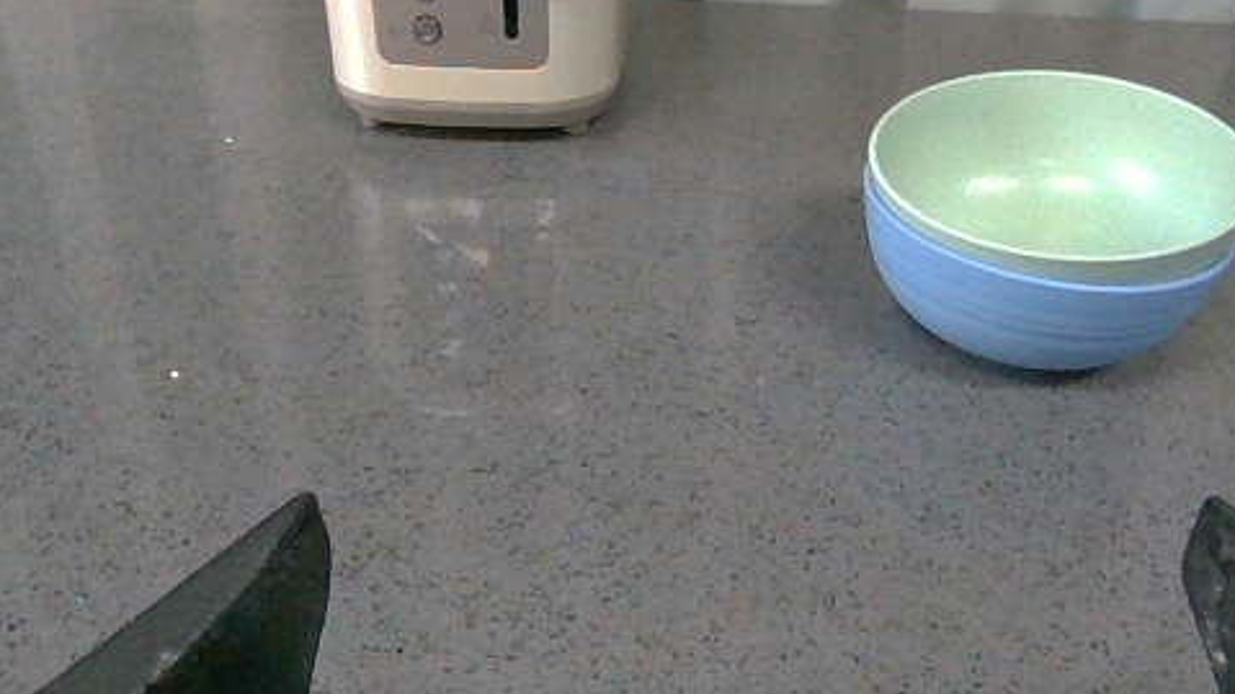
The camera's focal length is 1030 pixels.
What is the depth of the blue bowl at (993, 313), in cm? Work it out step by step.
Actual size: about 10.9 cm
Edge pixels: (873, 253), (1186, 317)
Apparent size = sqrt((1186 - 873)^2 + (317 - 253)^2) = 319 px
Depth = focal length * actual size / apparent size = 1030 * 10.9 / 319 = 35.2 cm
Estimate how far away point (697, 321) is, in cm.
40.5
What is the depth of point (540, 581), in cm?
29.1
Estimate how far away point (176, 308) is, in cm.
40.1
